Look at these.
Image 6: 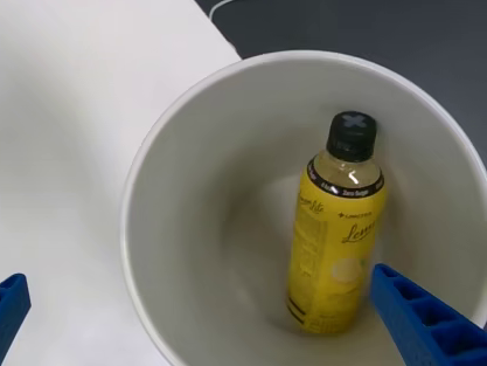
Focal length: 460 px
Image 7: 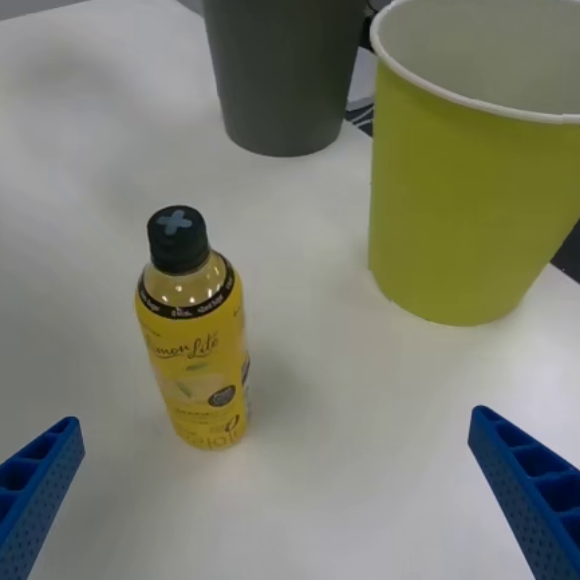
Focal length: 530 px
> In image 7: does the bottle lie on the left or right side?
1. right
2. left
2
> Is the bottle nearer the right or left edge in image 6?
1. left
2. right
2
